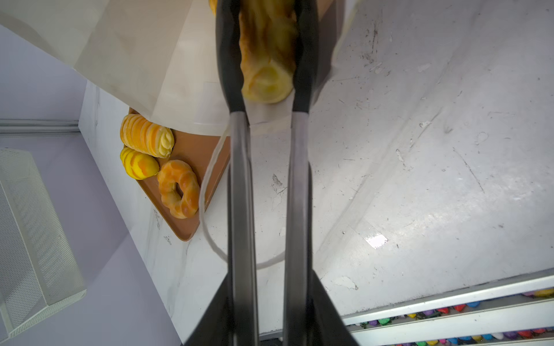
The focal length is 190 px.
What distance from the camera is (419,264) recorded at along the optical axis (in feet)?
0.66

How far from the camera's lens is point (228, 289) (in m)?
0.08

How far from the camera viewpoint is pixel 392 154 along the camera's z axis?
0.20 meters

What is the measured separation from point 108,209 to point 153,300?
290 mm

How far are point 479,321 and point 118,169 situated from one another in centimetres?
71.3

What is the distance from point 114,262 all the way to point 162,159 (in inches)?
14.95

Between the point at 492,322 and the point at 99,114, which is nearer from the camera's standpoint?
the point at 492,322

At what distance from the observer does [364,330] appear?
24.9 cm

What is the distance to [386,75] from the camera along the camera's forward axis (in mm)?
188

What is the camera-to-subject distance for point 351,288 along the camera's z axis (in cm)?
24.4

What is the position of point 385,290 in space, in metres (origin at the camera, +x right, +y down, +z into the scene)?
(0.131, 0.129, 0.223)

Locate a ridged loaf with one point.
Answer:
(267,65)

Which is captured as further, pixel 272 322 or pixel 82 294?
pixel 82 294

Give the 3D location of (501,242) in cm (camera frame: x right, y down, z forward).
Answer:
(19.8, 5.8, 16.7)

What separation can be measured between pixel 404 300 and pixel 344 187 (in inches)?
5.17

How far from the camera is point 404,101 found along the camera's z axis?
184 millimetres

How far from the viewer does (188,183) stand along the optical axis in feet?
1.11

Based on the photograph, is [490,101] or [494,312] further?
[494,312]
